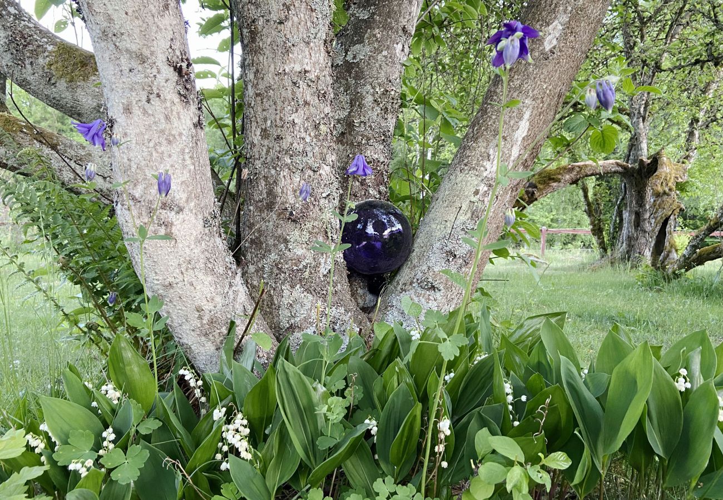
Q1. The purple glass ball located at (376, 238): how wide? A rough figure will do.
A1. 14 cm

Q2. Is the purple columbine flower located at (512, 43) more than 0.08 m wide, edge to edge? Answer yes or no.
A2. no

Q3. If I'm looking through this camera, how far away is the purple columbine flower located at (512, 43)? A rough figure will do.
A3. Somewhere near 66 cm.

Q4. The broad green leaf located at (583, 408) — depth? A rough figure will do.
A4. 73 cm or so.

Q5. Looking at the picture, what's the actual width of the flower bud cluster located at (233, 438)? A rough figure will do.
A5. Looks like 3 cm.

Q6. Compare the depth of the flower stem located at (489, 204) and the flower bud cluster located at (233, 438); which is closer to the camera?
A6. Looks like the flower stem.

